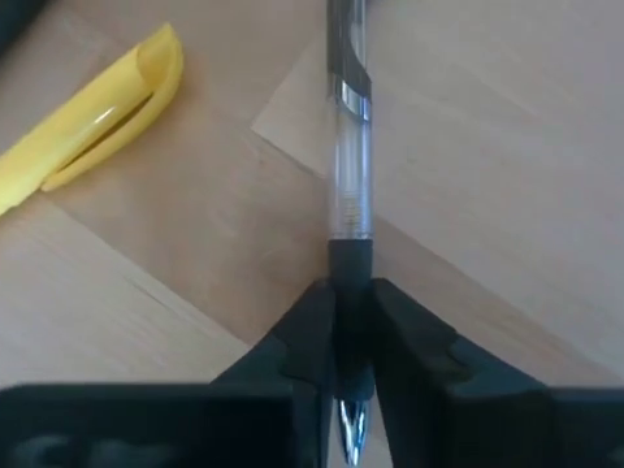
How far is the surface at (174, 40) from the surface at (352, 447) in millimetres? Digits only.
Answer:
111
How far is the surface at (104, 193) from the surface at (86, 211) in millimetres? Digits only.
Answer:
7
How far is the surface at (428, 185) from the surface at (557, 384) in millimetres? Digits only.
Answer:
60
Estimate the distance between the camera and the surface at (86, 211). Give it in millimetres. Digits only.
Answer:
111
